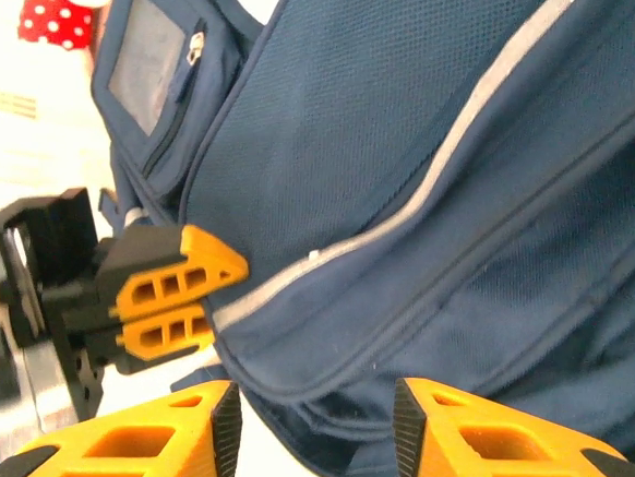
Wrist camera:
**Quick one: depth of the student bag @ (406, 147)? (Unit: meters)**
0.158 meters

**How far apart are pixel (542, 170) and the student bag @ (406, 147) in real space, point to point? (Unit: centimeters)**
4.8 centimeters

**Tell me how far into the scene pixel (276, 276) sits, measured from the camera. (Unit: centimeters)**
19.2 centimeters

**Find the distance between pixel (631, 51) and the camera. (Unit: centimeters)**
11.7 centimeters

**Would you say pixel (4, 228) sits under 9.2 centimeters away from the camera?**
No

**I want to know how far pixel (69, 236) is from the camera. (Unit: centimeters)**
19.1 centimeters

